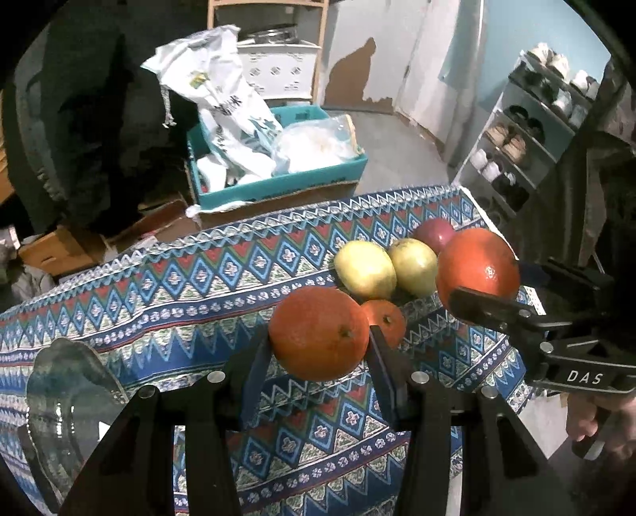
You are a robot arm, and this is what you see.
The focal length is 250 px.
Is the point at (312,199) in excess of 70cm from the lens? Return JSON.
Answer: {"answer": false}
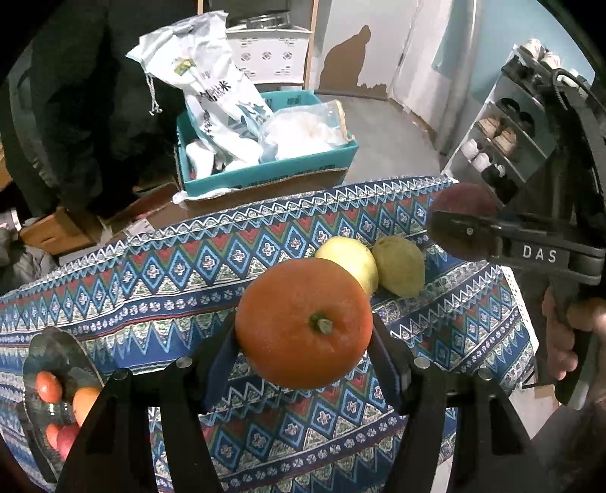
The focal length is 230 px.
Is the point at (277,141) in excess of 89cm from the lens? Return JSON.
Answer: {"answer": false}
